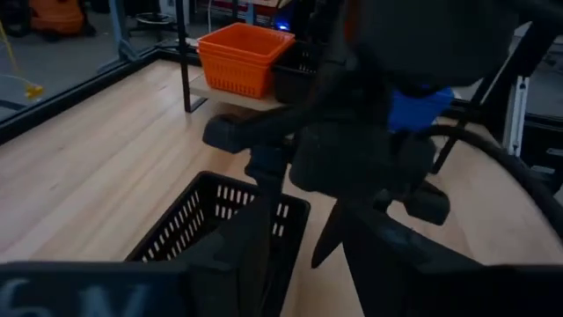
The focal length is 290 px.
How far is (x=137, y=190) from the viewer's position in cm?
32.0

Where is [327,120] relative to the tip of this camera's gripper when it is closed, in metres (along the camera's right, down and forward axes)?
(0.013, -0.040, 0.038)

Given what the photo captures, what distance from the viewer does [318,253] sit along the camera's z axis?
23.2cm

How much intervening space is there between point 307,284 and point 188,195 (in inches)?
5.30

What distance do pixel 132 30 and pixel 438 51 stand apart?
12.740ft

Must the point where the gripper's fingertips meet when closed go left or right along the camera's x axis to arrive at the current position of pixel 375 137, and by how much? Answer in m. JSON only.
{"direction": "right", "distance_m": 0.036}

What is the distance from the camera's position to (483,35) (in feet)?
0.348

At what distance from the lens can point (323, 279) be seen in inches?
10.42

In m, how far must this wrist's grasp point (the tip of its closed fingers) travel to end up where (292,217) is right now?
0.161

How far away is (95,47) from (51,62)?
1.655 ft

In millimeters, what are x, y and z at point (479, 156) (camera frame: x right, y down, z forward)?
(342, -8, 491)

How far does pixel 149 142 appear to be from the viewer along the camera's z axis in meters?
0.395

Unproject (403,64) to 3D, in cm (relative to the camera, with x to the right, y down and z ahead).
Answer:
(4.8, -3.8, 11.2)

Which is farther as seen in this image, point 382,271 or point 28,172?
point 28,172

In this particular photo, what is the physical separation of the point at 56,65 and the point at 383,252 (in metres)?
3.183

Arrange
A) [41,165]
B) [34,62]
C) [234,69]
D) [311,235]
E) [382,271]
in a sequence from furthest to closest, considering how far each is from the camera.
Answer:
[34,62]
[234,69]
[41,165]
[311,235]
[382,271]

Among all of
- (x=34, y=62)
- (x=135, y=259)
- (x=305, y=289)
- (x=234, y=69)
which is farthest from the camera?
(x=34, y=62)

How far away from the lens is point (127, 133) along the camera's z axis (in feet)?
1.328

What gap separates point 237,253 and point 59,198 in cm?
32.5

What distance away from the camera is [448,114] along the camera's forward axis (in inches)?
23.80

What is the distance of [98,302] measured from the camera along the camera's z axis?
0.034 m

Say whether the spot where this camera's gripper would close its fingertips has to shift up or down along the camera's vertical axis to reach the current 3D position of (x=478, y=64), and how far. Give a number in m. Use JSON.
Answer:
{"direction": "up", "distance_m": 0.056}

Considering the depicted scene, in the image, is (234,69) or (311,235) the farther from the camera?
(234,69)

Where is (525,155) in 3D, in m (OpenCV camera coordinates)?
(0.519, -0.012, 0.604)

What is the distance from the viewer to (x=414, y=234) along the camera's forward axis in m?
0.073

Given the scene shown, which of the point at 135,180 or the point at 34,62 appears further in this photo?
the point at 34,62

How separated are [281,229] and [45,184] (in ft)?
0.867
